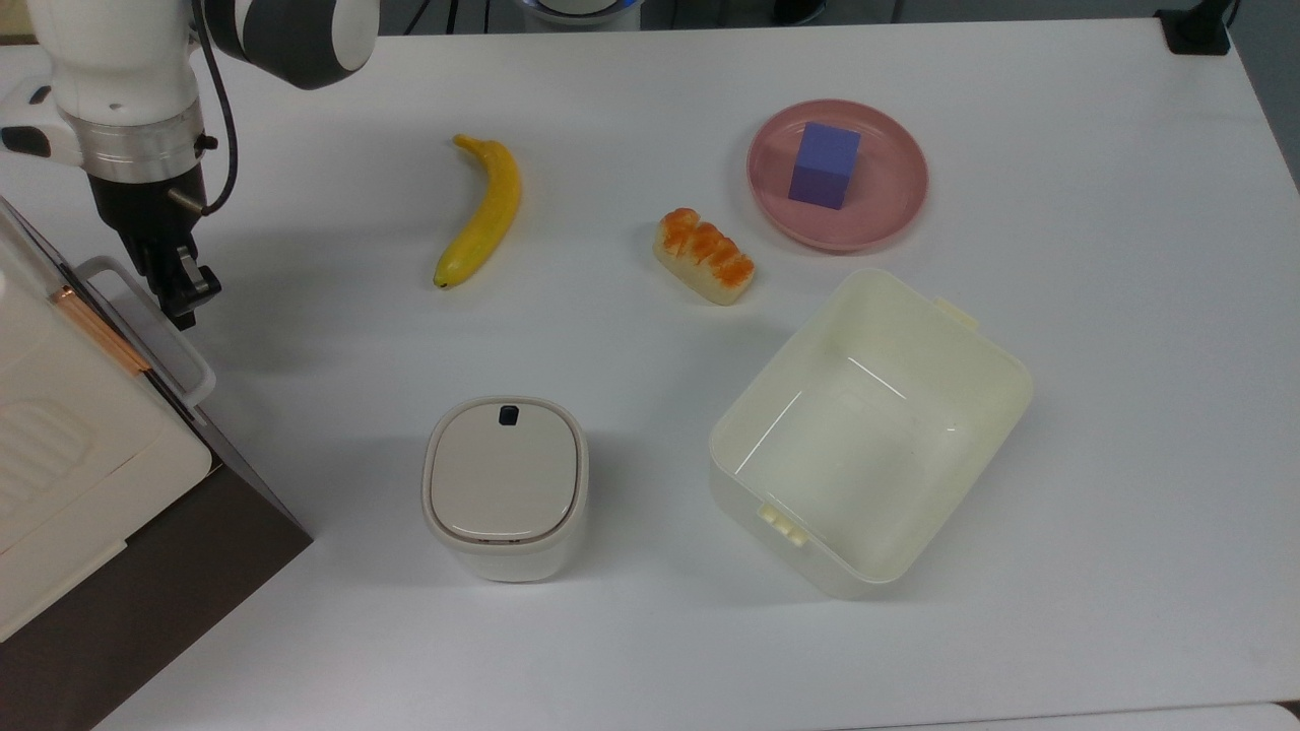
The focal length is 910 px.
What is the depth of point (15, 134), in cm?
59.6
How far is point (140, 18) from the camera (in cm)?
54.1
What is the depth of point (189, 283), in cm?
69.0
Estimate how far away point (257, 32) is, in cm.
59.1
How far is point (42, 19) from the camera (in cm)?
53.2
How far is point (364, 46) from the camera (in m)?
0.622
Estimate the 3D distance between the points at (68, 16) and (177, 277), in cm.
24.0
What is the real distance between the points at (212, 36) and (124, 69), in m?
0.075
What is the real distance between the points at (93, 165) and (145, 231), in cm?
6.2
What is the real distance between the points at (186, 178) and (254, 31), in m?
0.124
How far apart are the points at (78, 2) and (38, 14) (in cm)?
3.2
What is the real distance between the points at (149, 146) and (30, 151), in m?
0.083
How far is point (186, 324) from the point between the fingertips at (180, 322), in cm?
1.6
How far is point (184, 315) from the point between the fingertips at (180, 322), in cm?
2.6
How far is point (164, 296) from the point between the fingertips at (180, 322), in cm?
5.1
